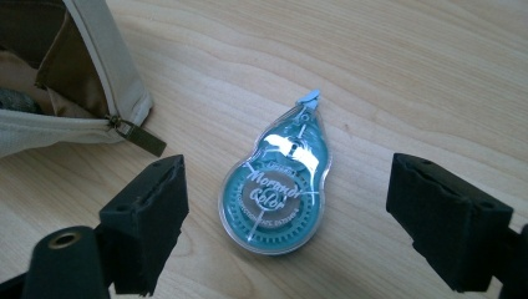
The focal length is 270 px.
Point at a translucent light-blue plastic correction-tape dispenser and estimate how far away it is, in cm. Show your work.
Position in the image: (272, 196)
Edge pixels: (237, 242), (324, 141)
Apparent size = sqrt((324 - 237)^2 + (242 - 141)^2) = 133 px
Real size: about 6.9 cm
Depth = focal length * real size / apparent size = 270 * 6.9 / 133 = 14.0 cm
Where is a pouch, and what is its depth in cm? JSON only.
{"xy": [76, 99], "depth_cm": 12.8}
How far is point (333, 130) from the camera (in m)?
0.160
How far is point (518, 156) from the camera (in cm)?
14.8
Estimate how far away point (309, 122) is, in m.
0.149
